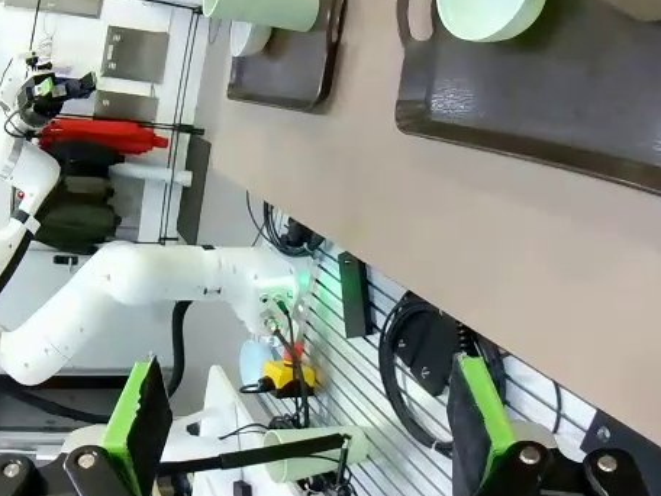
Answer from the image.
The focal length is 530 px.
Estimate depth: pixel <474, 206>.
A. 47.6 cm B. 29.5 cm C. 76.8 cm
A
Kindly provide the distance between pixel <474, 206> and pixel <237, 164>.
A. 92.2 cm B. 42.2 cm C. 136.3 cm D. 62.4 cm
D
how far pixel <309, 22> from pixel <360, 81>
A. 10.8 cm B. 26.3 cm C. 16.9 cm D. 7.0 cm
C
